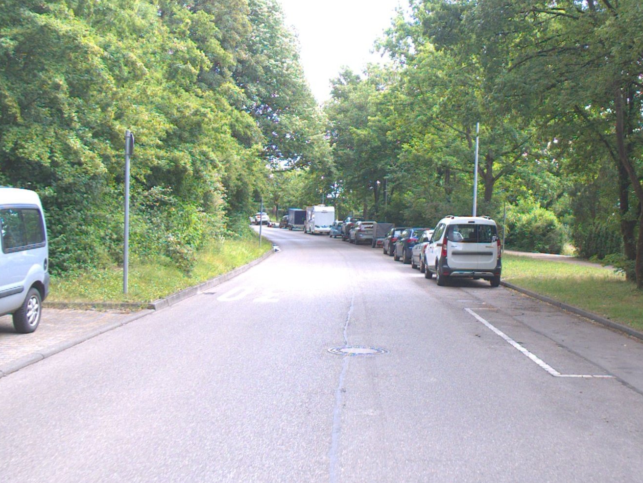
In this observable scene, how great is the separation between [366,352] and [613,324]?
5.03 meters

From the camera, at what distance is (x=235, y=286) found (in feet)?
66.2

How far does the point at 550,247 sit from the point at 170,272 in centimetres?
3140

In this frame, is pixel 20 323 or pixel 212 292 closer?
pixel 20 323

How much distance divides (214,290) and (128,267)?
15.8 ft

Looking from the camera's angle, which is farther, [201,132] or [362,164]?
[362,164]

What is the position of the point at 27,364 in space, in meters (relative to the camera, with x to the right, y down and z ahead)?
(-3.06, 1.22, 8.53)

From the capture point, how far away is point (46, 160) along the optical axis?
14.5 meters

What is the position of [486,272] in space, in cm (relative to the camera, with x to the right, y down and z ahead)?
(437, 80, 2072)

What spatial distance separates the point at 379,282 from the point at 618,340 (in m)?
11.4

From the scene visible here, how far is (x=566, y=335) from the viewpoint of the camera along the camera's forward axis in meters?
11.4

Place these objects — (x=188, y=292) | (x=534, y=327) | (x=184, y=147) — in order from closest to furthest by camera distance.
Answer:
(x=534, y=327) < (x=188, y=292) < (x=184, y=147)

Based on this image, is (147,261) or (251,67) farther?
(251,67)

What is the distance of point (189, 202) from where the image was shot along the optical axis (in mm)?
26003

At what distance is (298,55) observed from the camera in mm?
50516

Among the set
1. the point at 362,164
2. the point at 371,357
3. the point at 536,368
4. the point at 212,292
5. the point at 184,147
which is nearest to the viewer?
the point at 536,368

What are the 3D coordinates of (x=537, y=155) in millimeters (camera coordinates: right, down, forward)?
(9346, -3549, 33601)

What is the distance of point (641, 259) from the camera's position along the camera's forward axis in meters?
16.5

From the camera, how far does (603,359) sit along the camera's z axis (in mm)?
9263

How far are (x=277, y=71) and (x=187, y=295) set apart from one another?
3295 cm

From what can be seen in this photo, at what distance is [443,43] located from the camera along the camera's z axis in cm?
1580

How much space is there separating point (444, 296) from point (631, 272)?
558cm

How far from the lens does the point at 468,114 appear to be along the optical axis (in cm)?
1752
